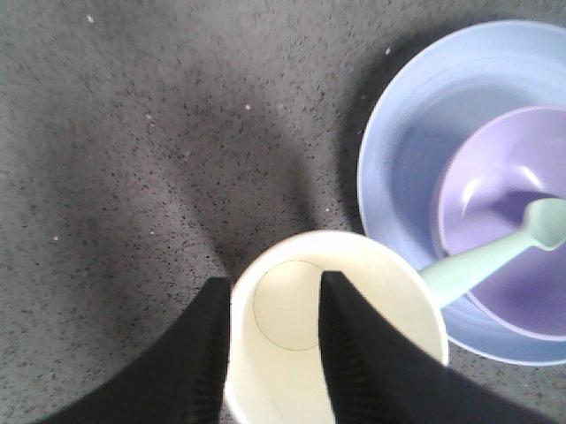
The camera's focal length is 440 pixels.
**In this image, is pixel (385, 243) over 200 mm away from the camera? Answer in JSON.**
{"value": true}

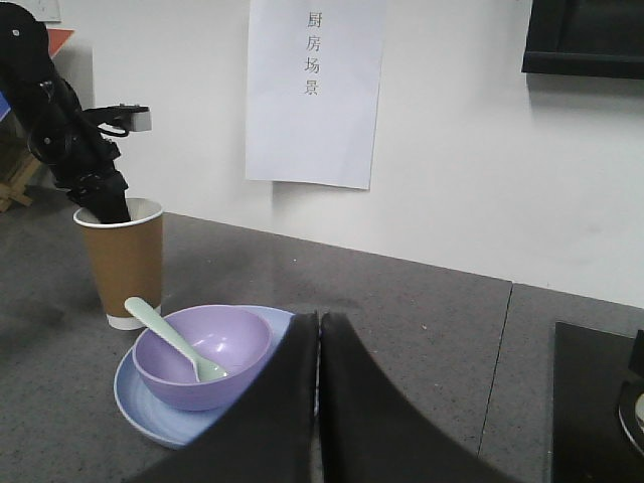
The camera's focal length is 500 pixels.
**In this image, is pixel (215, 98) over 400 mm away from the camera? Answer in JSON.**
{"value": true}

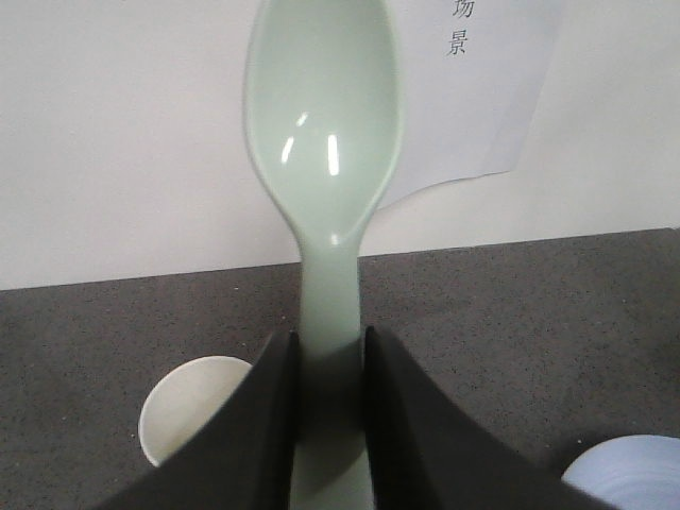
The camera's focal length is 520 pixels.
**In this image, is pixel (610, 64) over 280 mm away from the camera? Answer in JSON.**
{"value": true}

